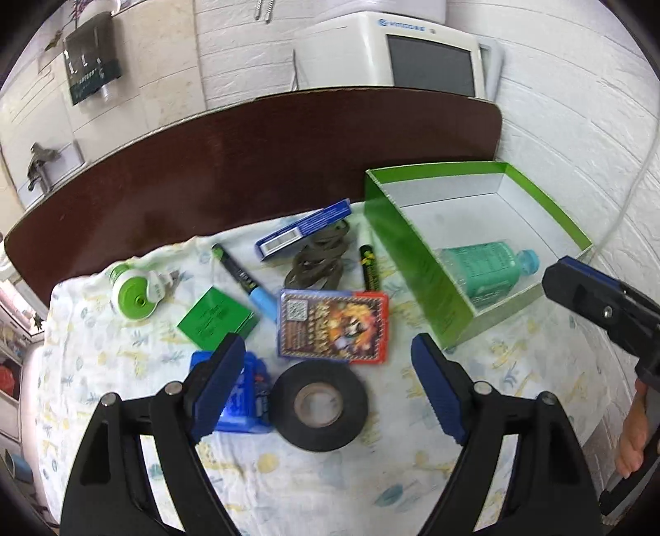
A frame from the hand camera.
Query: Quick one: the spot at pixel (410, 446) nearer the lens than the spot at pixel (447, 215)? (yes/no)
Result: Yes.
Query: Which is the more faraway one, the tape at pixel (319, 405) or the spot at pixel (211, 200)?
Result: The spot at pixel (211, 200).
Query: For my depth test, please say which of the spot at pixel (385, 133) and the spot at pixel (450, 156) is the farther object.
Result: The spot at pixel (450, 156).
Query: Need the closer of the spot at pixel (337, 164) and the spot at pixel (232, 62) to the camera.
Result: The spot at pixel (337, 164).
